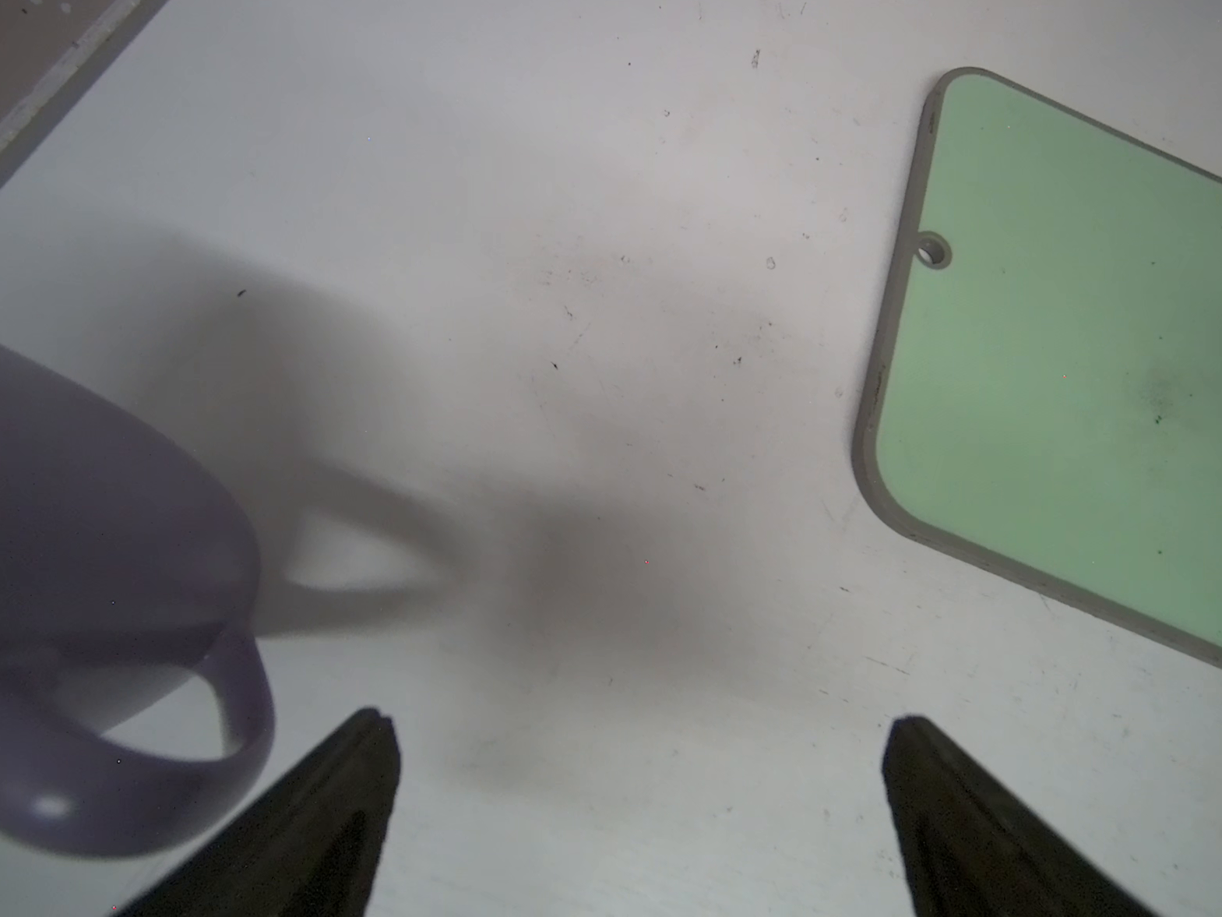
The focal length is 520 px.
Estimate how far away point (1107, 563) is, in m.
0.202
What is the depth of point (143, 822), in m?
0.075
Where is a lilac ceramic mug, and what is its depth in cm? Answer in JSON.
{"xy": [81, 548], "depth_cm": 9.1}
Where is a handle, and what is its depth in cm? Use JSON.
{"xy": [71, 791], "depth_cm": 7.0}
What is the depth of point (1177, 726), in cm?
19.5
